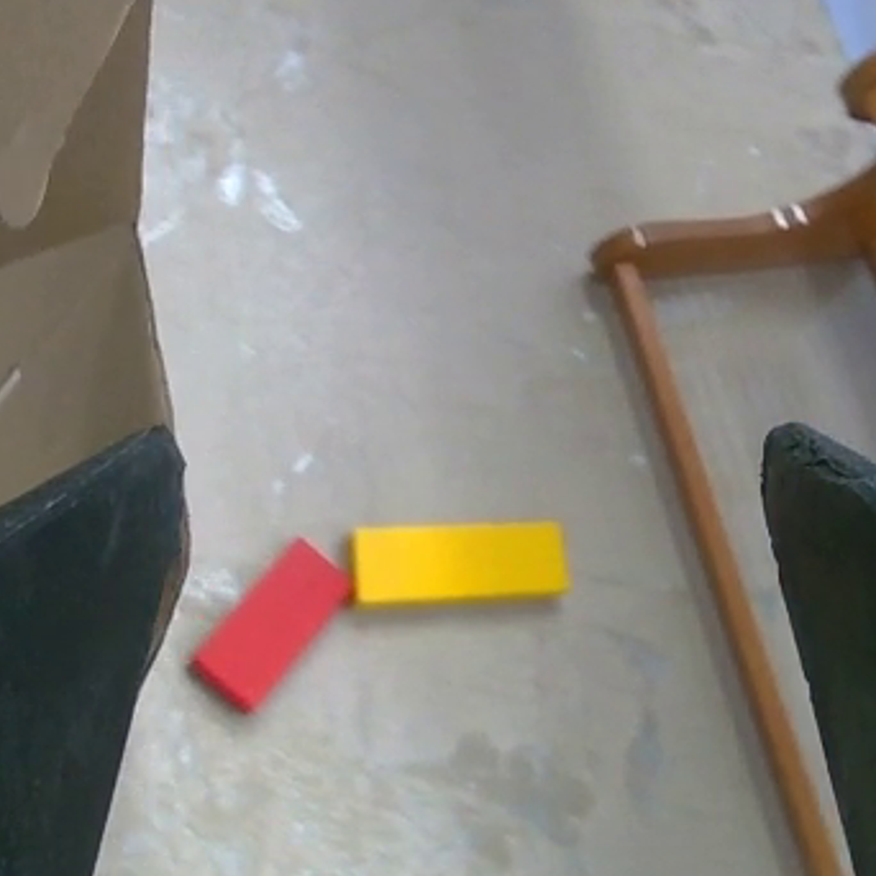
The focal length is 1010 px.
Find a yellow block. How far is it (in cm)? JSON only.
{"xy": [408, 564], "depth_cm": 38.2}
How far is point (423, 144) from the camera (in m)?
0.483
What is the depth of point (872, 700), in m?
0.111
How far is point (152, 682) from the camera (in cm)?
34.7
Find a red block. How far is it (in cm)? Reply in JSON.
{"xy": [283, 613], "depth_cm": 36.0}
